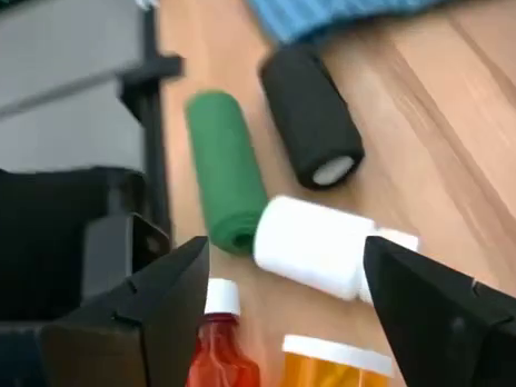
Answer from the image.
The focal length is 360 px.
Q1. If you packed items into a bag while scanning the picture left to right, would the red bottle at 219,343 go in after the black wrap roll at 310,113?
A1. No

Q2. Suppose a laser rangefinder on the camera measures both. Which reflection returns sooner, the green wrap roll at 225,168 or the orange bottle at 330,363?
A2. The orange bottle

Q3. If the white bottle at 314,246 and the green wrap roll at 225,168 got mixed up and traded places, where would the green wrap roll at 225,168 sit relative to the white bottle at 314,246 afterward, right or left?
A3. Right

Q4. Is it untrue that the orange bottle at 330,363 is not left of the green wrap roll at 225,168?
A4. No

Q5. Exchanging the red bottle at 219,343 with the white bottle at 314,246, does the white bottle at 314,246 travel toward the image's left or right side?
A5. Left

